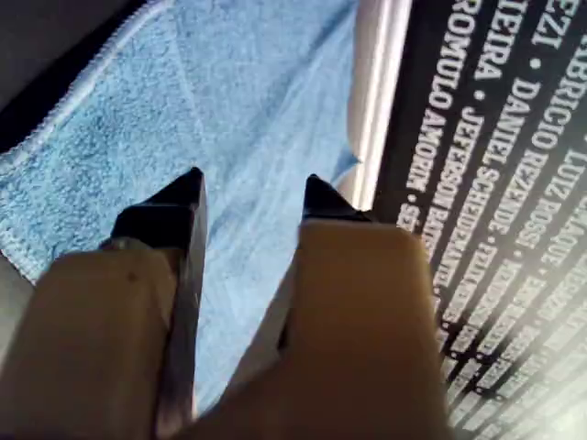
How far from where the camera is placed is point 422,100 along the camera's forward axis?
612 mm

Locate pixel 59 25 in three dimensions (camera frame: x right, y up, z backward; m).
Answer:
(-0.063, 0.061, -0.144)

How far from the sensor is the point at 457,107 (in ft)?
1.958

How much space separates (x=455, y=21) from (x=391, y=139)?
0.190m

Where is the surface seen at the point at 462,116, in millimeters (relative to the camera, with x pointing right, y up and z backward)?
(240, 138, -604)

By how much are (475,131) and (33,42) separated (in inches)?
22.77

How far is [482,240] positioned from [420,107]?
0.826 feet

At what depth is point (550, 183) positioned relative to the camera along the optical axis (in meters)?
0.616

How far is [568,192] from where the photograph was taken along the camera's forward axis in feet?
2.012

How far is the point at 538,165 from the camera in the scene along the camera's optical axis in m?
0.604

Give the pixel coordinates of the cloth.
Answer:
(210,118)

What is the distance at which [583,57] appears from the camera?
0.491 m

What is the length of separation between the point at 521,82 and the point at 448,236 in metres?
0.295

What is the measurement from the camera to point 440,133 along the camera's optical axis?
0.636m

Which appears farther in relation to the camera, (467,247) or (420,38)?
(467,247)

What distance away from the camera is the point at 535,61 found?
20.28 inches

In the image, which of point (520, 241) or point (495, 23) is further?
point (520, 241)
